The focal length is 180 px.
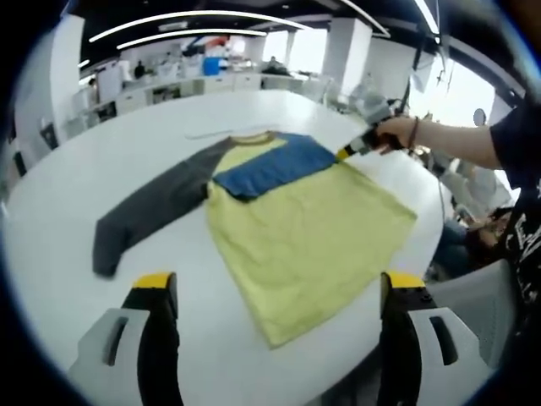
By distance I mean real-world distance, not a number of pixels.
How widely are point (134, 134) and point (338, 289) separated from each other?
27.64 inches

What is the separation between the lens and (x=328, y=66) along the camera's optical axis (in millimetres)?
3445

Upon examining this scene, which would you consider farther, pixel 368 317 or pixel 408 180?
pixel 408 180

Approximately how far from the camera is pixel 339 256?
0.756ft

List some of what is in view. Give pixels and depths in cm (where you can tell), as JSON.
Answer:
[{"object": "garment", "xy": [296, 220], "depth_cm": 26.9}, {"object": "white table", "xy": [101, 161]}, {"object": "grey sleeve", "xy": [152, 207], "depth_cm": 24.3}, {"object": "blue sleeve", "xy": [275, 166], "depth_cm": 36.0}]

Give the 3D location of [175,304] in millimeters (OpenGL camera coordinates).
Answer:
(-59, -60, -78)

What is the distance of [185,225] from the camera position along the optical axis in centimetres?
23.5

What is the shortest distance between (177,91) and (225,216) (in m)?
4.62

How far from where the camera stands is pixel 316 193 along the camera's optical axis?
324 millimetres

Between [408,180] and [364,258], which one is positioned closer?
[364,258]

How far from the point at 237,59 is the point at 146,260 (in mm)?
5938

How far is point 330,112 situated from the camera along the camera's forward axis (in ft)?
2.69

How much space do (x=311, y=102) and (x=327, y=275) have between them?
0.97 m

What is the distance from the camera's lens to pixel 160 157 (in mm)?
349

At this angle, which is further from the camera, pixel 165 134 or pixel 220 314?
pixel 165 134

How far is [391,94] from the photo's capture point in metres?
3.15

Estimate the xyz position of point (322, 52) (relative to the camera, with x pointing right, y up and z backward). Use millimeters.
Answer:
(1235, 4034, -3569)

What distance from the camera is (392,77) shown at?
9.590 ft
